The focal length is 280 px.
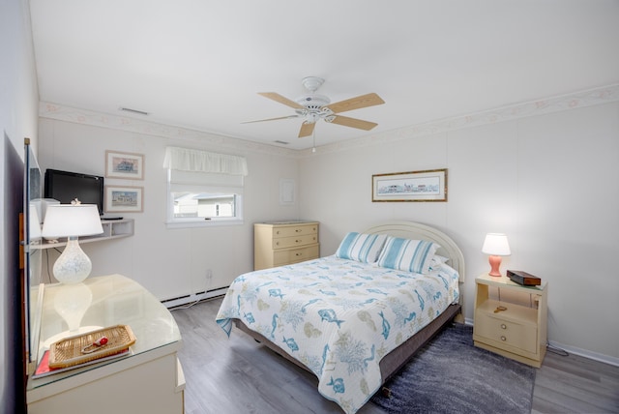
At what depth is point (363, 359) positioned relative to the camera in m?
1.89

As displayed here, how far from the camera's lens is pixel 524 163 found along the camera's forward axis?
2.97 m

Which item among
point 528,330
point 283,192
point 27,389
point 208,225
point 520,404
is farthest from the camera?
point 283,192

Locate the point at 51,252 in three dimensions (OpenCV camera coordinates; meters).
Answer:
(-2.78, 0.50, 3.02)

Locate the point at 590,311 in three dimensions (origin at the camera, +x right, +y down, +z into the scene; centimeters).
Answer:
(264, 99, 263)

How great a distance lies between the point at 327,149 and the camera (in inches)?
195

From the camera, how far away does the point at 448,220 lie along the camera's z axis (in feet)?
11.6

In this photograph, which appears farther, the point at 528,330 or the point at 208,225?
the point at 208,225

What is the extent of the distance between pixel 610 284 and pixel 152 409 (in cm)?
365

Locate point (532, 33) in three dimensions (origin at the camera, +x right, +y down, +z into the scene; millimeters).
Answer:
(1411, -1099, 1771)

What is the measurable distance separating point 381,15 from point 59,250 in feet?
12.3

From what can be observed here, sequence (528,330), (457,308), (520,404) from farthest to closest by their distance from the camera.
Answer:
(457,308)
(528,330)
(520,404)

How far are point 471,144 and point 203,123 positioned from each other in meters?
3.38

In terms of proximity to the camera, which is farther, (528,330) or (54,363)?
(528,330)

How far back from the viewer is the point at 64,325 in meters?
1.34

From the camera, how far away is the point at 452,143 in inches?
138

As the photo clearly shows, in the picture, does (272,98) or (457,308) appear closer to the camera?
(272,98)

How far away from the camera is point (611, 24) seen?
1688 mm

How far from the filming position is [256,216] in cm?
484

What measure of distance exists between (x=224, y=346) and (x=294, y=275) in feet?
3.20

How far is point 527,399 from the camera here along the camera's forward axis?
205 cm

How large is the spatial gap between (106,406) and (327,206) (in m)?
4.14

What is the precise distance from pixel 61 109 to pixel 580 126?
5.31m
